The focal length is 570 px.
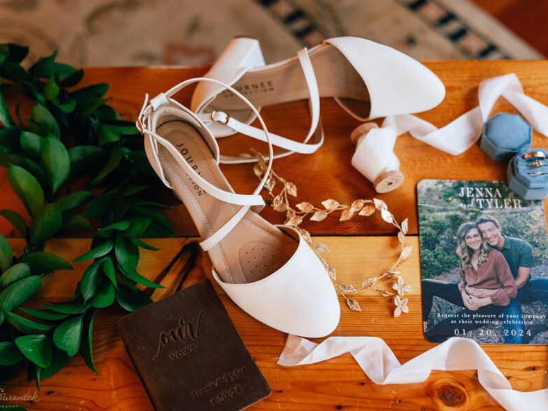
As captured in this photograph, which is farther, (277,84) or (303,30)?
(303,30)

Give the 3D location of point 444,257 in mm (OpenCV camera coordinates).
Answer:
(235, 72, 798)

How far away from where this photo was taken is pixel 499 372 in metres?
0.71

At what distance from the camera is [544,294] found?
767 millimetres

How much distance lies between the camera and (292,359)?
0.75m

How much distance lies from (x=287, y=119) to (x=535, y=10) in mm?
915

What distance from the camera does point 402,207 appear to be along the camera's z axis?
83 cm

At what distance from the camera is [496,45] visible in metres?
1.42

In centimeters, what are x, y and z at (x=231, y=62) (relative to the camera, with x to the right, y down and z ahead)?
(-6, -22, 86)

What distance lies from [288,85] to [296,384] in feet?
1.45

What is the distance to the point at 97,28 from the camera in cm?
149

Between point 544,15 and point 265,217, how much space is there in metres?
1.05

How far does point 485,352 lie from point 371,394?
0.16 m

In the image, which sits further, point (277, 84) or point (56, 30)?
point (56, 30)

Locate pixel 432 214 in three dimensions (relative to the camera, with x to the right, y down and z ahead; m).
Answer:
(0.23, 0.01, 0.82)

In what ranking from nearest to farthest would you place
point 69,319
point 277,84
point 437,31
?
1. point 69,319
2. point 277,84
3. point 437,31

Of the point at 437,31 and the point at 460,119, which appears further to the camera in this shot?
the point at 437,31

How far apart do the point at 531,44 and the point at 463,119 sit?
708mm

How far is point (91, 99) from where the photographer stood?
88 centimetres

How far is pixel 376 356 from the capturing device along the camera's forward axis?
2.45ft

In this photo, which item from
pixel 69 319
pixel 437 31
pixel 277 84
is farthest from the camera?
pixel 437 31

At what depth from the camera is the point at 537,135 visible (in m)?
0.86

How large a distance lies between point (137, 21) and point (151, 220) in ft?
2.91
